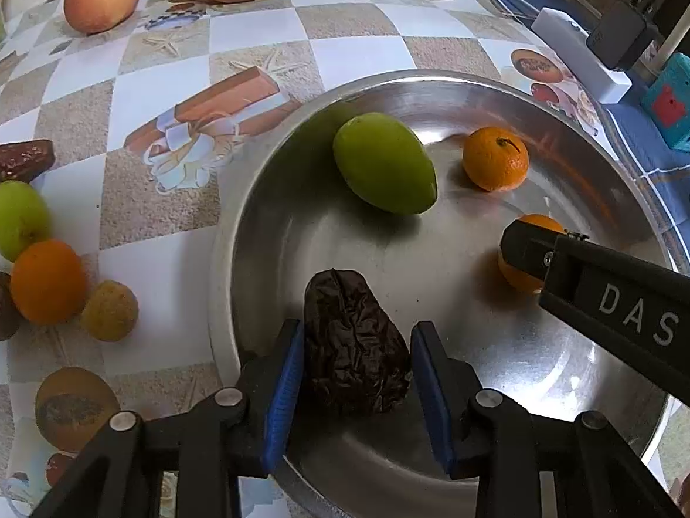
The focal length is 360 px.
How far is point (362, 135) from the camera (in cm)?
15.1
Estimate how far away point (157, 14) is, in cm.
23.1
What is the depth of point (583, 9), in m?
0.395
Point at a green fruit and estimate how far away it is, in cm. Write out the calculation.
Location: (381, 159)
Edges: (357, 116), (411, 213)
Span in the image = √((411 − 357)² + (213 − 116)²) = 111 px
Real span ≈ 4.9 cm
Depth = focal length × real span / span in the image = 360 × 4.9 / 111 = 15.9 cm
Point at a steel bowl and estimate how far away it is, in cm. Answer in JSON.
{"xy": [369, 477], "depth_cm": 11.1}
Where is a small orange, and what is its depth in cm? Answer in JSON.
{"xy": [495, 159], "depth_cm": 16.6}
